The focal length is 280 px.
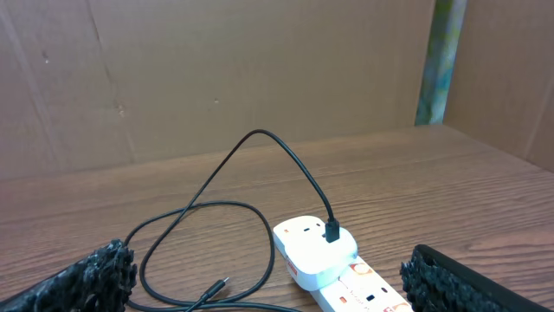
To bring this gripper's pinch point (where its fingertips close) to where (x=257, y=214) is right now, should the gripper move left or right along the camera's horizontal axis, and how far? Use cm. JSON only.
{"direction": "left", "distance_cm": 2.5}

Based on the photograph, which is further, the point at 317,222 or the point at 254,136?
the point at 254,136

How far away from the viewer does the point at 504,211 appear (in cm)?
39.5

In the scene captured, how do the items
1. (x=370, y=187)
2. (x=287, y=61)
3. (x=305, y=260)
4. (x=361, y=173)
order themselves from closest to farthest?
(x=305, y=260) < (x=370, y=187) < (x=361, y=173) < (x=287, y=61)

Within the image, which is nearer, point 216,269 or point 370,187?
point 216,269

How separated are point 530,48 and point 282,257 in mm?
570

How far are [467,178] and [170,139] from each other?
1.888ft

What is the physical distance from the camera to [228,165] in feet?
1.882

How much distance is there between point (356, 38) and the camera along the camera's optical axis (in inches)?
23.55

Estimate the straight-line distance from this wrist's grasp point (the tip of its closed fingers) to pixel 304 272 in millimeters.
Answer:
182

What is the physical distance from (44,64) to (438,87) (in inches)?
33.30

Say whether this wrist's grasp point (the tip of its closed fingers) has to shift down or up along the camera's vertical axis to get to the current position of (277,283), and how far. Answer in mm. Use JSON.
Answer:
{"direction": "down", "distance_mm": 106}

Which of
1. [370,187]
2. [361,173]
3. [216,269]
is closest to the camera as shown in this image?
[216,269]

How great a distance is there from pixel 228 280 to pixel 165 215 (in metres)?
0.172

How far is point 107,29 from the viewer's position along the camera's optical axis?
51.0 cm

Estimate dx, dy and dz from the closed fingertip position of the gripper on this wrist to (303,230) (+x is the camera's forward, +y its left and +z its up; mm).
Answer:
(248, -35, -57)

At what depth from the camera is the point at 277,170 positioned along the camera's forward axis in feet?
1.779

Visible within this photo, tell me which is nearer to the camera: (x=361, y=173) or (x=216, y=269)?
(x=216, y=269)

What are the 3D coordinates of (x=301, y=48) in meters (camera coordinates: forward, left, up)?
(0.586, -0.057, 0.221)

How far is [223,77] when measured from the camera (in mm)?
580

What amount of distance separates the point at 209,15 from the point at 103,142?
1.114 ft

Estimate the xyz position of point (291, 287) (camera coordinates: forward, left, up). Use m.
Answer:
(0.301, -0.018, -0.142)

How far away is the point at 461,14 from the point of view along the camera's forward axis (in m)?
0.623

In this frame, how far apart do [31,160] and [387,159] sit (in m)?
0.725

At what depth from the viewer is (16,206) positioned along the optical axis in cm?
47.9

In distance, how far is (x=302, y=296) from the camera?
29.0 centimetres

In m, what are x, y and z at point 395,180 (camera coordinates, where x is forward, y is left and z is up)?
(0.485, -0.209, -0.045)
